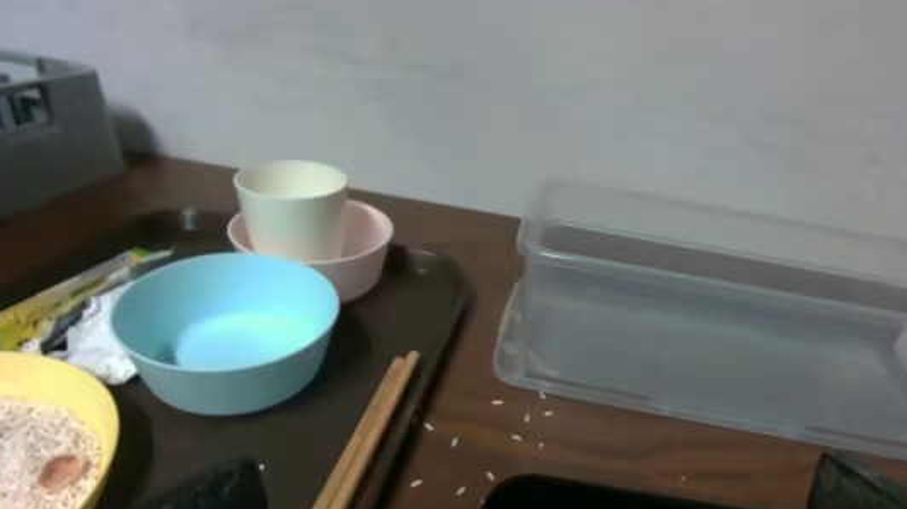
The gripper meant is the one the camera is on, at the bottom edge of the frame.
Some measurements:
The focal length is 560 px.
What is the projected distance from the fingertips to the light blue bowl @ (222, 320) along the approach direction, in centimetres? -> 24.7
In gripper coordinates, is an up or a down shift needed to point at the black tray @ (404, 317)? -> down
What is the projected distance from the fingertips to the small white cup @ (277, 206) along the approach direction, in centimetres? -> 28.5
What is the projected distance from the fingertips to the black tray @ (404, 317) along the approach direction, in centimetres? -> 30.3
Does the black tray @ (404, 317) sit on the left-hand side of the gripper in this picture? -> Yes.
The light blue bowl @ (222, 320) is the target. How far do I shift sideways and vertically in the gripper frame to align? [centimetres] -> left: 20.0; down: 9.0
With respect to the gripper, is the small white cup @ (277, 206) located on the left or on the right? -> left
